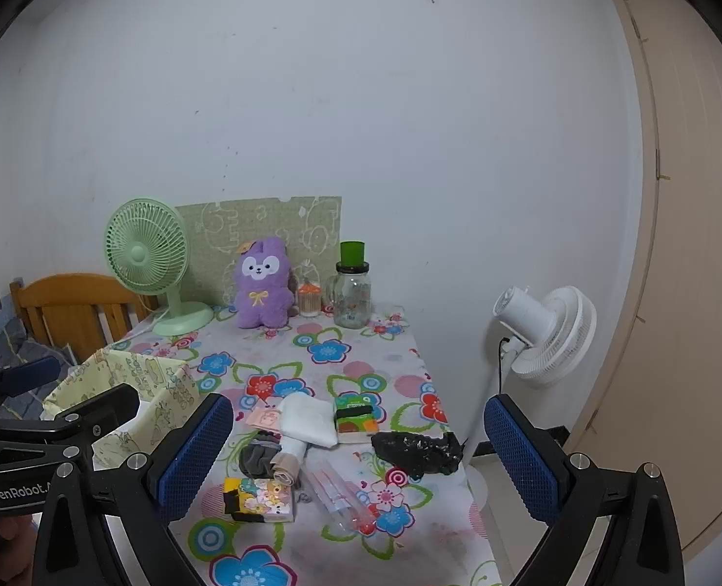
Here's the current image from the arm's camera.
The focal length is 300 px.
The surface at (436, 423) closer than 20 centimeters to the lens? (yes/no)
no
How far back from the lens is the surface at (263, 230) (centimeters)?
72.6
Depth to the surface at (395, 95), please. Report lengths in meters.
0.628
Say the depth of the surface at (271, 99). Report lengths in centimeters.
60.9
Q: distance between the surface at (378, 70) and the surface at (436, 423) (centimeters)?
77.7
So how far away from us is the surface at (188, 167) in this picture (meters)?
0.648
